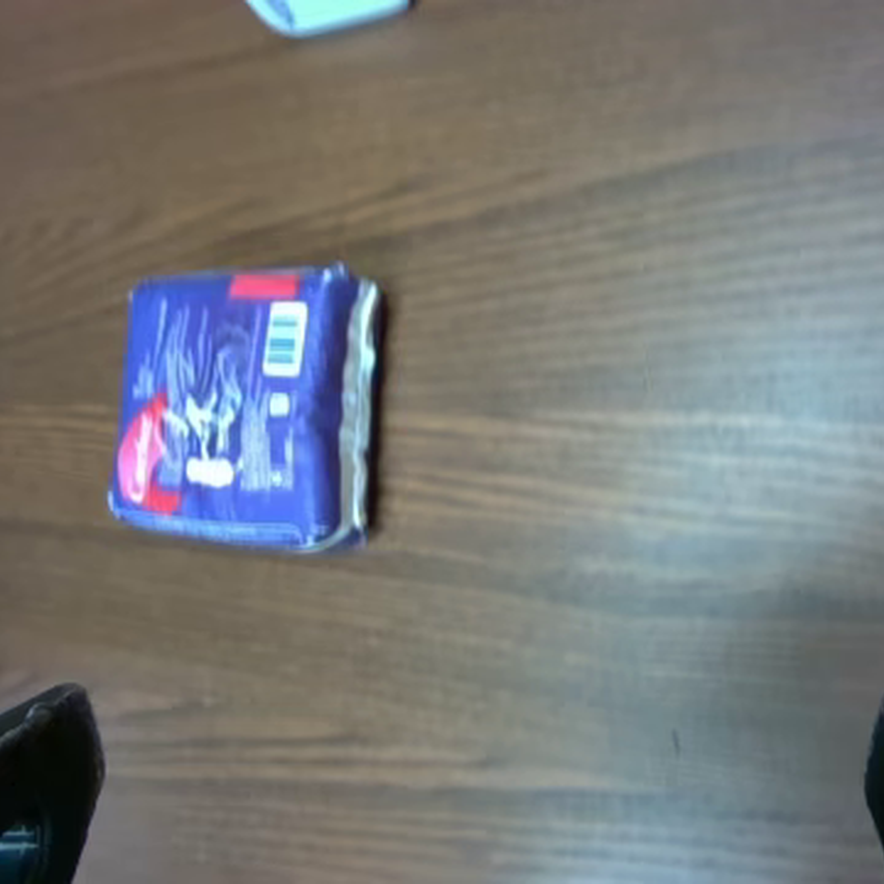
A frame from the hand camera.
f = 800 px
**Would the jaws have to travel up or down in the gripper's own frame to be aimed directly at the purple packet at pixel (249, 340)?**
Go down.

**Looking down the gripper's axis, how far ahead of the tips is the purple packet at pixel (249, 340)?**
Something like 28.5 cm.

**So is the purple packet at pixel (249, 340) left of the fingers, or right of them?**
That's left.

